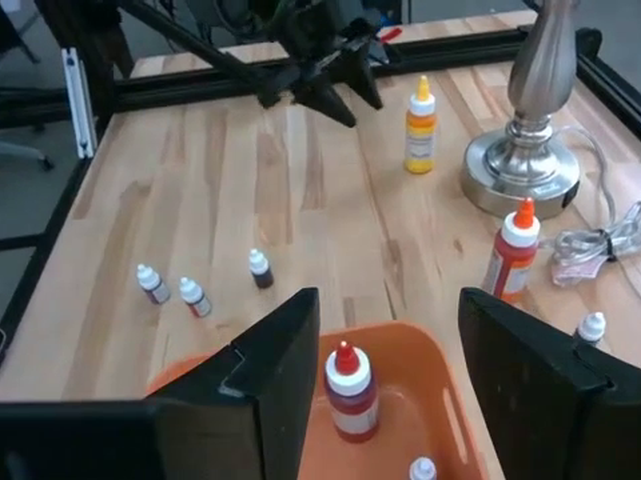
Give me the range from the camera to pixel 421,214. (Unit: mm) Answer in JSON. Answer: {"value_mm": 482}
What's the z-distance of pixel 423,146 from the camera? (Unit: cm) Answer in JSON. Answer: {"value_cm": 49.5}
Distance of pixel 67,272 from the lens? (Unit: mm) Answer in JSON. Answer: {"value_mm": 490}
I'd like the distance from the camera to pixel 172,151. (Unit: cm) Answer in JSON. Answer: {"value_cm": 62.2}
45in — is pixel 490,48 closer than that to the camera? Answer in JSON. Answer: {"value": true}
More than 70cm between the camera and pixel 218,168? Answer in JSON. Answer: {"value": false}
